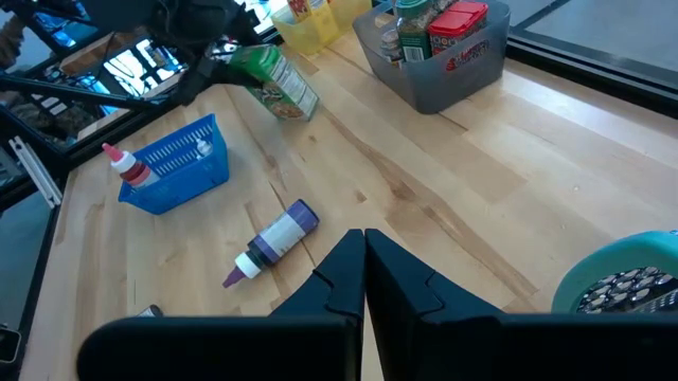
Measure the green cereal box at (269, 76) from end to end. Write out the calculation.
Actual size ≈ 13.2 cm
Opposite edges: (245, 46), (305, 120)
Apparent size = √((305 − 245)² + (120 − 46)²) = 95 px
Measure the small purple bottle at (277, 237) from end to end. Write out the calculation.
Actual size ≈ 12.1 cm
Opposite edges: (223, 286), (311, 209)
Apparent size = √((311 − 223)² + (286 − 209)²) = 117 px
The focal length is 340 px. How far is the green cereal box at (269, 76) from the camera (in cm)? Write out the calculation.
Depth = focal length × actual size / apparent size = 340 × 13.2 / 95 = 47.2 cm
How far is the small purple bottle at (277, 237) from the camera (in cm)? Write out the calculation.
Depth = focal length × actual size / apparent size = 340 × 12.1 / 117 = 35.2 cm
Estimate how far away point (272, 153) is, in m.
0.505
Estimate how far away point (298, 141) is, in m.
0.502
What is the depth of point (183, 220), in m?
0.478
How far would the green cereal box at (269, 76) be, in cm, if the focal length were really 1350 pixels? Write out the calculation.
Depth = focal length × actual size / apparent size = 1350 × 13.2 / 95 = 187.6 cm
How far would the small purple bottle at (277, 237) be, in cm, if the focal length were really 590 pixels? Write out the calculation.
Depth = focal length × actual size / apparent size = 590 × 12.1 / 117 = 61.0 cm
